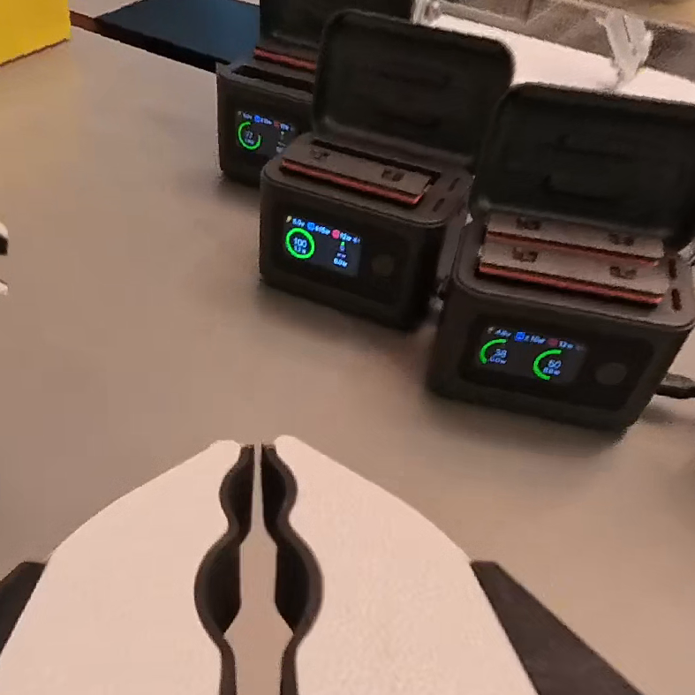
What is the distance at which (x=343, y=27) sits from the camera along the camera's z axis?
307 mm

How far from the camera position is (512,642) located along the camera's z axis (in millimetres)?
81

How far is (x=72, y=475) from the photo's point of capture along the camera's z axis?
0.226 metres

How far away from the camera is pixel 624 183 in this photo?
0.273m

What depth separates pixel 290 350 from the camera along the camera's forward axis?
0.287m

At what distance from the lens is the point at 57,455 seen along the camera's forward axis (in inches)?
9.12

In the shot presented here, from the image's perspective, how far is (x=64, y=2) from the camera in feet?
1.633

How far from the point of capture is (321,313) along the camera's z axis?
0.307 metres
